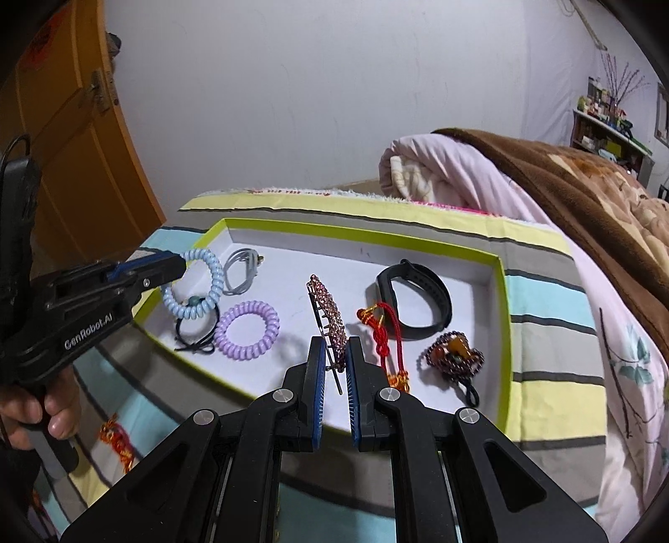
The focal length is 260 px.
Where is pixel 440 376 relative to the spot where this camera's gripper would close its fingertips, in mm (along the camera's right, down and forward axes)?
(71, 28, 23)

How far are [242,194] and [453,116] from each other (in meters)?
1.269

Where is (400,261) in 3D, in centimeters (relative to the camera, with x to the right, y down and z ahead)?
(5.6, -1.6, 20.7)

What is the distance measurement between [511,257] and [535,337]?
0.094 m

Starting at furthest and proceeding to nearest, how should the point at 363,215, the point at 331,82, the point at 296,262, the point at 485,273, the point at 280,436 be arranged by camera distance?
1. the point at 331,82
2. the point at 363,215
3. the point at 296,262
4. the point at 485,273
5. the point at 280,436

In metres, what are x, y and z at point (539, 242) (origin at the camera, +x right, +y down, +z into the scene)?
(0.238, -0.044, 0.223)

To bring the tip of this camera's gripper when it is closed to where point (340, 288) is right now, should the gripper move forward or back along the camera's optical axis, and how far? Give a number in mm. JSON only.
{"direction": "forward", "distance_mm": 87}

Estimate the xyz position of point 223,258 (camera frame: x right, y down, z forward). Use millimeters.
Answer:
(-120, -25, 267)

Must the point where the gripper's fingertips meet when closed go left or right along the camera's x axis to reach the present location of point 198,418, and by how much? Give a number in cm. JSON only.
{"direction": "left", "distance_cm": 4.0}

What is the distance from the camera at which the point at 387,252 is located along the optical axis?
0.724ft

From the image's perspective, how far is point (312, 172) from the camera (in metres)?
1.192

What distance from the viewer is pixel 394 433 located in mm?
62

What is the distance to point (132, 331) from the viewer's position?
0.208m

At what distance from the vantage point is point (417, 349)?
0.169 metres

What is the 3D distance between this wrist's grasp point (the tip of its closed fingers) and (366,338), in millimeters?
56

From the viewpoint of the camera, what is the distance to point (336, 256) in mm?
243

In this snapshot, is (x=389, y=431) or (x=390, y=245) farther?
(x=390, y=245)

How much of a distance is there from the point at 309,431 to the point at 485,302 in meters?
0.183

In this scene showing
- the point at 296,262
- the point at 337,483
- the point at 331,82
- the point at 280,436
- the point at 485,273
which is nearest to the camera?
the point at 280,436

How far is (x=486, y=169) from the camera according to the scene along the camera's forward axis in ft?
1.222

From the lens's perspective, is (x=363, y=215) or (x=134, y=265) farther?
(x=363, y=215)

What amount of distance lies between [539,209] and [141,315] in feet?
1.756

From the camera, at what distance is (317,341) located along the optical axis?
11.3cm

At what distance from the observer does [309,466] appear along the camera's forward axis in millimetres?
124

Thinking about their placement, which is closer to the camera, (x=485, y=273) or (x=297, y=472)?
(x=297, y=472)

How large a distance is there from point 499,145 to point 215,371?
629 mm

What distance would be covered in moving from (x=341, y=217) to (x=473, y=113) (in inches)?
53.79
